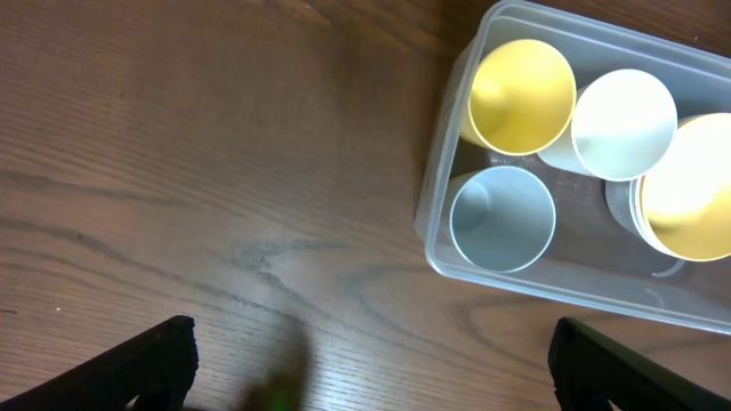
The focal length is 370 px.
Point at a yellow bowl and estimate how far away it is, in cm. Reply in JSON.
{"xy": [687, 187], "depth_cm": 33.4}
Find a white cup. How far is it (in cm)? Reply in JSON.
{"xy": [498, 212], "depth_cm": 32.3}
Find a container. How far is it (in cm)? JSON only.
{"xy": [600, 270], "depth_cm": 36.4}
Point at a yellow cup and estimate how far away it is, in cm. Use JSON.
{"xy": [521, 104], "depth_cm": 30.2}
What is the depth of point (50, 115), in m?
0.31
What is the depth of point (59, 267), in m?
0.32
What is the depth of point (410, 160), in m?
0.34
